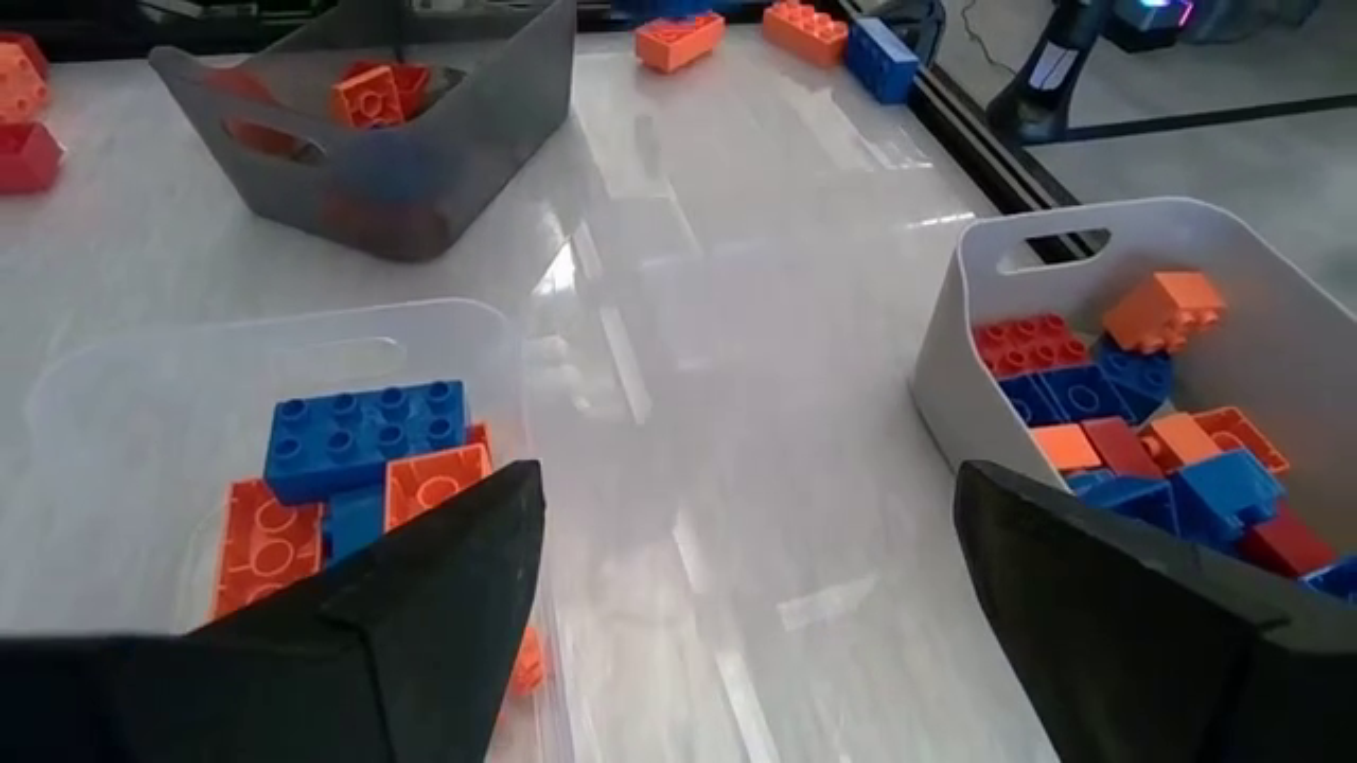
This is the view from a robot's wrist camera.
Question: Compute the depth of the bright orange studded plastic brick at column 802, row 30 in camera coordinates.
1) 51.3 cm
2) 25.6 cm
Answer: 1) 51.3 cm

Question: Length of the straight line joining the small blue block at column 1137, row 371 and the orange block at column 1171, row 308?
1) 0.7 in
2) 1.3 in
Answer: 2) 1.3 in

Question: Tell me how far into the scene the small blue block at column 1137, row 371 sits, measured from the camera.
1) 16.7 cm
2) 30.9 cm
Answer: 2) 30.9 cm

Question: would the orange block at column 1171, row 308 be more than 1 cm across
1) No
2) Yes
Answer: 2) Yes

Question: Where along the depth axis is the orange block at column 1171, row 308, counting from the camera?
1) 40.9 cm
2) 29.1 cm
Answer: 2) 29.1 cm

